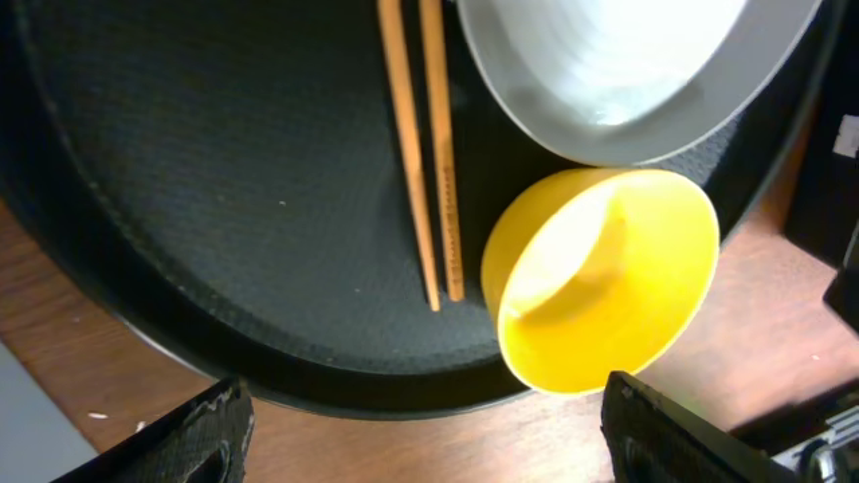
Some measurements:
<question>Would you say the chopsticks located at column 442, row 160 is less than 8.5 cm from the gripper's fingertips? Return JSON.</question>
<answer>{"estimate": false}</answer>
